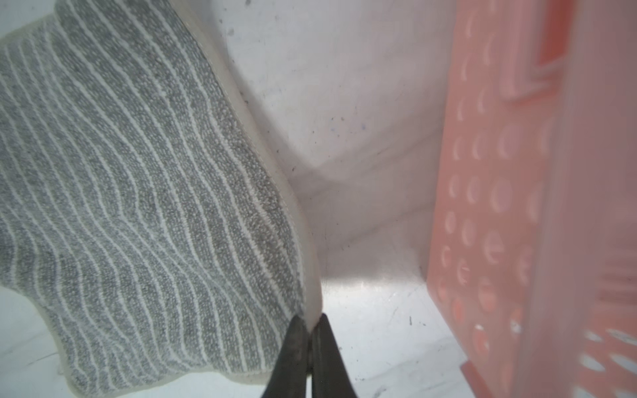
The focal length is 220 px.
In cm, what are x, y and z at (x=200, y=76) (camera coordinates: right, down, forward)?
(-5.5, -5.6, 11.0)

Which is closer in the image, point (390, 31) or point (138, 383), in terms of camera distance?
point (390, 31)

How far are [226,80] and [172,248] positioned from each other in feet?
0.28

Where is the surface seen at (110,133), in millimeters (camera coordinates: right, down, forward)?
(-101, -31, 112)

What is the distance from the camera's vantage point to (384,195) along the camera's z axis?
0.12m

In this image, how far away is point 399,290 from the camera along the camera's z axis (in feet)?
0.42

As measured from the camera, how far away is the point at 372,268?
5.03 inches

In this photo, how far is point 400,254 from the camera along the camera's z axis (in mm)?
125

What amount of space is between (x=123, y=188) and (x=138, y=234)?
0.079 feet

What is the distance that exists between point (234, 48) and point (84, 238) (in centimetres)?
13.0

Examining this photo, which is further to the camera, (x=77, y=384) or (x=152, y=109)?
(x=77, y=384)

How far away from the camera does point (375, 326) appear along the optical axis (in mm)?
132

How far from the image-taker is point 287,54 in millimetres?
115

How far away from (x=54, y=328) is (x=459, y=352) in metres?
0.25

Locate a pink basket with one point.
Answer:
(482, 172)

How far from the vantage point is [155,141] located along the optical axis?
11.1 cm

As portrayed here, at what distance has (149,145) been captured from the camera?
11.1cm
